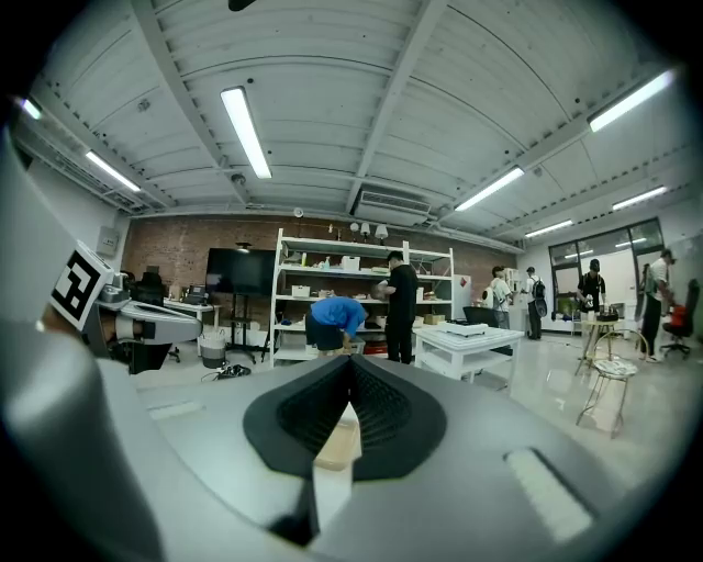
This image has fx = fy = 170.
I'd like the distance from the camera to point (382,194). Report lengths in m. 2.52m.
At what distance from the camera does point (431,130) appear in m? 1.45m.
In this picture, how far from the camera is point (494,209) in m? 2.72m.
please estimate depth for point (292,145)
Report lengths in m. 1.79m.
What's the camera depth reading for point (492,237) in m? 3.63m.
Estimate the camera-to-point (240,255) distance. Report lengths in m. 2.37m.
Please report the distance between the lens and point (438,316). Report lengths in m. 2.62m.
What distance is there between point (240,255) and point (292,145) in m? 1.80m.
